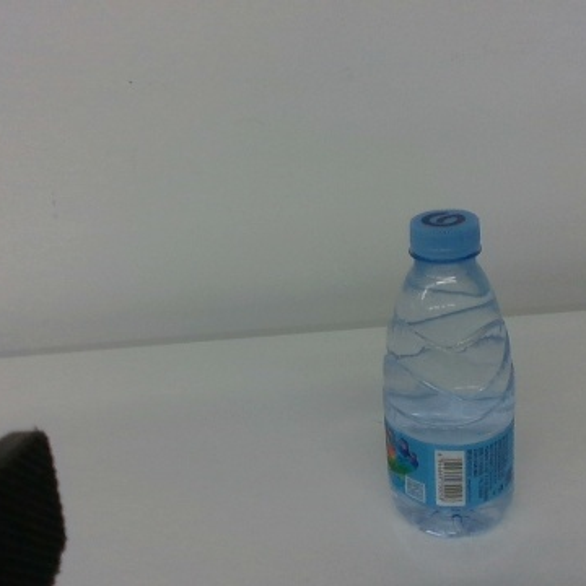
Question: Suppose you set the bottle at (448,380) and the blue cap at (445,228) one over the other. Which one could be fully concealed beneath the other, the bottle at (448,380) or the blue cap at (445,228)?
Answer: the blue cap

Question: Which would be less likely to stick out past the edges of a small coaster if placed on it, the bottle at (448,380) or the blue cap at (445,228)?
Answer: the blue cap

